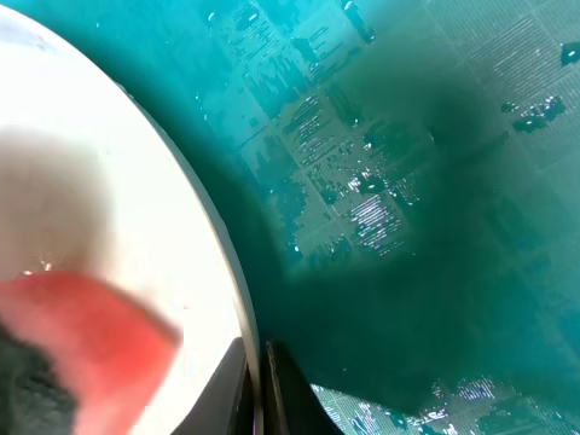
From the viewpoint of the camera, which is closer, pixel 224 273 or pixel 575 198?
pixel 575 198

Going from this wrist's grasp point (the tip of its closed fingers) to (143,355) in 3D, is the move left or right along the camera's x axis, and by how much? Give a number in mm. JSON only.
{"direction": "left", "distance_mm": 29}

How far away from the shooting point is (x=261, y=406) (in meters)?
0.082

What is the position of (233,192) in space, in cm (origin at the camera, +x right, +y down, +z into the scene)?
(-1.3, -0.6, 9.2)

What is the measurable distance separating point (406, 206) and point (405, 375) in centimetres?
3.8

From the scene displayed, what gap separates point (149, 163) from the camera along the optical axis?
0.098 meters

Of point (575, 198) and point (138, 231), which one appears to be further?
point (138, 231)

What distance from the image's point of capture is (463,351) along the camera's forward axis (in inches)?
3.31

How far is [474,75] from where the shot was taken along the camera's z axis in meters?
0.074

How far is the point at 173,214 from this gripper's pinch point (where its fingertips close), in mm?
42

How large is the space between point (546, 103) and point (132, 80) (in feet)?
0.289

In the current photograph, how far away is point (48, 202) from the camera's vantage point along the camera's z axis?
10.9cm

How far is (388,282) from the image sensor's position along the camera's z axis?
0.086 m

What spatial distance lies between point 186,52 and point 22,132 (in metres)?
0.059

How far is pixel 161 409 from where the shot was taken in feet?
0.354

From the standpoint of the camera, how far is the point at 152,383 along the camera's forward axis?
10.0cm

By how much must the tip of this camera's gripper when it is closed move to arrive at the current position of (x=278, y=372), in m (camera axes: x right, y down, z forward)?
(0.006, -0.005, -0.021)

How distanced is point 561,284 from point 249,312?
6.3 cm

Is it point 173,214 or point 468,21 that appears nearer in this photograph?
point 468,21

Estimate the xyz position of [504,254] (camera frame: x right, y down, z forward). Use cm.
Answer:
(4.1, 0.7, 7.9)

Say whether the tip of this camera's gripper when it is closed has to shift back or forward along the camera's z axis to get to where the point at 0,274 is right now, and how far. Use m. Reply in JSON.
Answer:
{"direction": "forward", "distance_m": 0.025}

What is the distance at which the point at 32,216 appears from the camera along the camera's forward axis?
11.2 cm

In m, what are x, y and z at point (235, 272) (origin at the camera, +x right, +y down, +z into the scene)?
(-0.013, 0.013, 0.094)

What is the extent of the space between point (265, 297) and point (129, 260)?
4.0 centimetres
